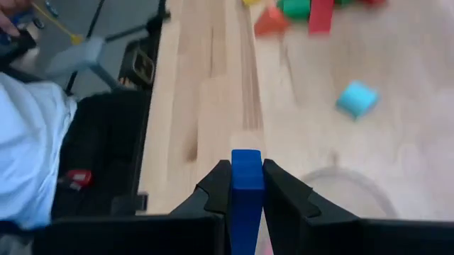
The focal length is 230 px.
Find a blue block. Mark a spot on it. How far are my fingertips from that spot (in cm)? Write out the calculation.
Where the fingertips would meet: pixel (251, 167), depth ≈ 10.9 cm
Blue block: pixel (358, 98), depth ≈ 25.1 cm
Forward = object depth - fingertip depth = 25.1 - 10.9 = 14.2 cm
Right of the fingertips ≈ 13.1 cm
Down from the fingertips ≈ -5.1 cm
Total distance = sqrt(forward^2 + right^2 + down^2) = sqrt(14.2^2 + 13.1^2 + (-5.1)^2) = 20.0 cm
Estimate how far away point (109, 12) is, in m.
2.472
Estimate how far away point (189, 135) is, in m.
0.332
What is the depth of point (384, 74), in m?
0.270
